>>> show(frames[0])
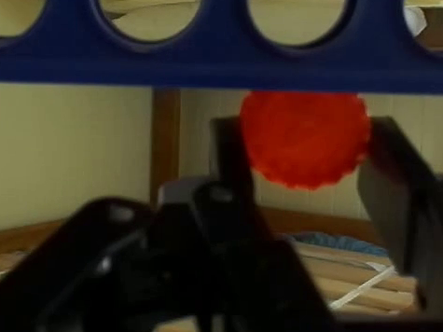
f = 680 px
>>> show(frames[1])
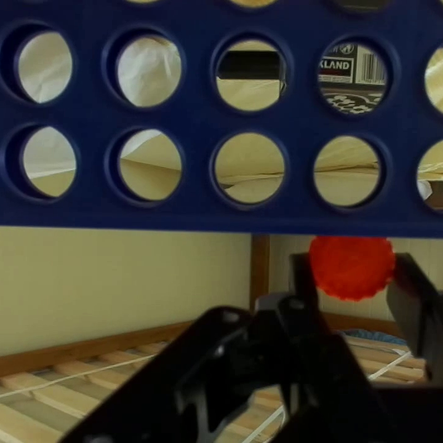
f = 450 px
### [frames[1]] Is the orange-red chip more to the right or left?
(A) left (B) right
B

